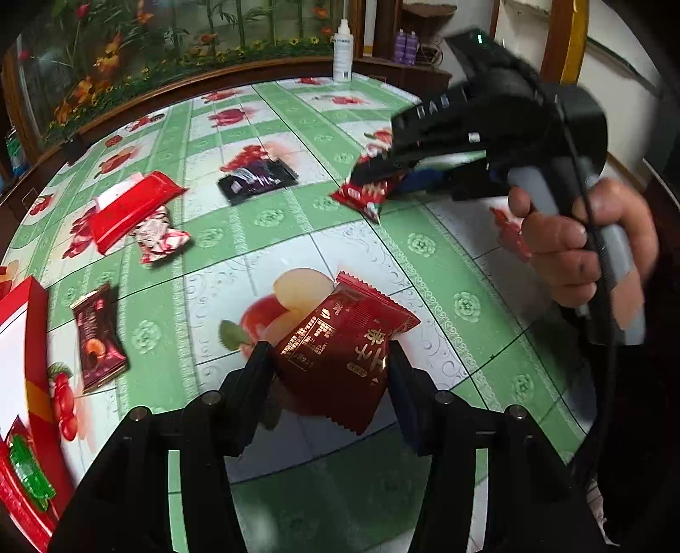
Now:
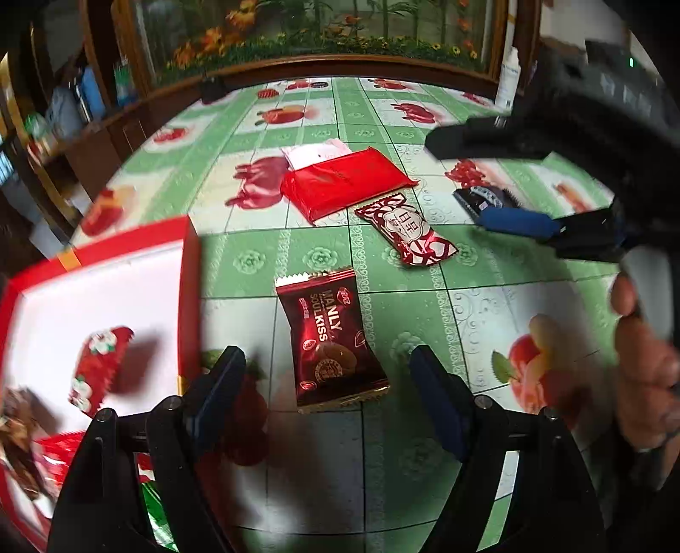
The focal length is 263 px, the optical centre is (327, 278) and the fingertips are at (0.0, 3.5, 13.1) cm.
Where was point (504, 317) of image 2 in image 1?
[241, 284]
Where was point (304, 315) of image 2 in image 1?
[81, 324]
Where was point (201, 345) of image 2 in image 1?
[47, 364]
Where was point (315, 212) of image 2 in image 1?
[102, 245]
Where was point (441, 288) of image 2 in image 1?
[179, 275]
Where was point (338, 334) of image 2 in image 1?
[95, 332]
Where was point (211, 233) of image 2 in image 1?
[52, 283]
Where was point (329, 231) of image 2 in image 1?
[112, 256]
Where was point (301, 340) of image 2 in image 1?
[80, 342]
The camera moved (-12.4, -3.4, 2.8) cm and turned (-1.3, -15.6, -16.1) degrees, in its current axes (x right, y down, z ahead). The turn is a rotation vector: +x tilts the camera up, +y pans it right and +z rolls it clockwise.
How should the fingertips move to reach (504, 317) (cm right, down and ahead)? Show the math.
Same point in image 1: (241, 284)
Lens distortion: too large to triangulate
Depth ≈ 14.1 cm
Right of the camera ≈ 11.5 cm
Down from the camera ≈ 2.5 cm
From the fingertips = (right, down, depth) − fingertips = (11.5, 2.5, 14.1) − (0.0, 3.5, 13.1) = (11.5, -1.0, 1.0) cm
Would closing now pinch that exact spot? no
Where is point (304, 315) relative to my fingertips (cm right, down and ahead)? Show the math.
Same point in image 1: (81, 324)
Lens distortion: too large to triangulate
Depth ≈ 13.5 cm
Right of the camera = (x − centre x) × depth / focal length = (304 − 327) × 13.5 / 263 = -1.2 cm
Down from the camera = (y − centre y) × depth / focal length = (315 − 278) × 13.5 / 263 = 1.9 cm
From the fingertips = (right, down, depth) − fingertips = (-1.2, 1.9, 13.5) − (0.0, 3.5, 13.1) = (-1.2, -1.6, 0.4) cm
Would closing now pinch that exact spot? maybe
